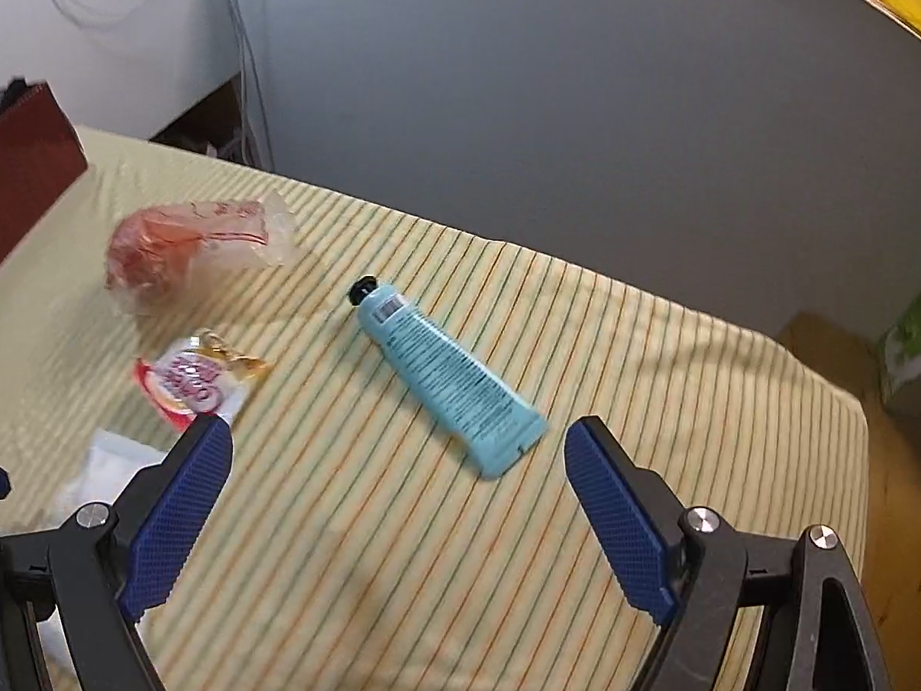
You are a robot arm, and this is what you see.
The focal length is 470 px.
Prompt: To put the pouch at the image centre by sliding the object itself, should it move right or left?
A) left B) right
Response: B

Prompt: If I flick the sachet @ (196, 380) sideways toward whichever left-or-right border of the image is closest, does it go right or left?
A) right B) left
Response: B

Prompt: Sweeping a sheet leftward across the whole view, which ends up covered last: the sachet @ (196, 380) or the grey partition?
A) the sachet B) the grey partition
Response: A

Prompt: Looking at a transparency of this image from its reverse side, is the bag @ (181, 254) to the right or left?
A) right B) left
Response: A

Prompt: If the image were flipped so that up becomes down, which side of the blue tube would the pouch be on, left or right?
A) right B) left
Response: B

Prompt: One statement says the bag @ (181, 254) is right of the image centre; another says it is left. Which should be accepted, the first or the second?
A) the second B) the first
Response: A

